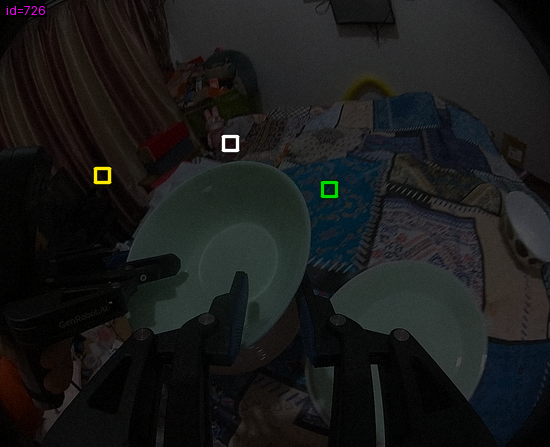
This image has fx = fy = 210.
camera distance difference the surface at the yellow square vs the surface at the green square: 81.3 centimeters
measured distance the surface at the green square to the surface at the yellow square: 158.1 centimeters
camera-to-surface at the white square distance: 96.9 centimeters
